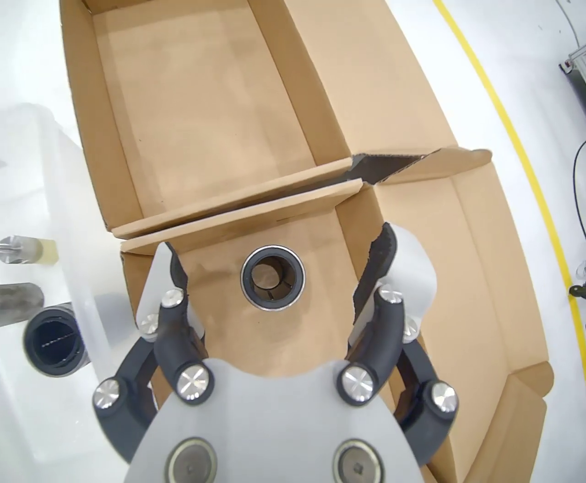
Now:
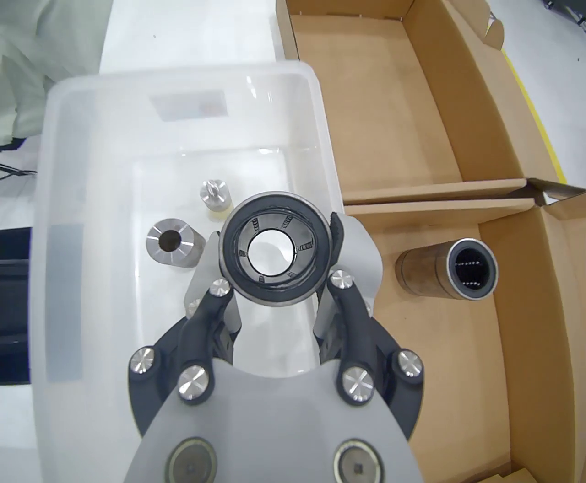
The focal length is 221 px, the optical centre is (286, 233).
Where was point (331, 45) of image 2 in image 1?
[153, 35]
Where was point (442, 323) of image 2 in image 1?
[300, 318]
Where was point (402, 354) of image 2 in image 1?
on the gripper
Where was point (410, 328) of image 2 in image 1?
[265, 330]
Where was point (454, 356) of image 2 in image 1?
[317, 349]
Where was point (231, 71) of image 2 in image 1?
out of view
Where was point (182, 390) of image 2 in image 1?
on the gripper
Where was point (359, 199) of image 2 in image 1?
[139, 227]
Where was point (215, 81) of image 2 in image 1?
out of view
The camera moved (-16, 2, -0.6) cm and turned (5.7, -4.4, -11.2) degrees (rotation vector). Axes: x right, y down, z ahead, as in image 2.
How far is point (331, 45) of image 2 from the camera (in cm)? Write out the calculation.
Match in image 1: (153, 35)
Lens distortion: too large to triangulate
Depth by eye ≈ 29.6 cm
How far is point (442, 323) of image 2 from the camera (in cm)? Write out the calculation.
Match in image 1: (300, 318)
Lens distortion: too large to triangulate
Depth by eye ≈ 23.2 cm
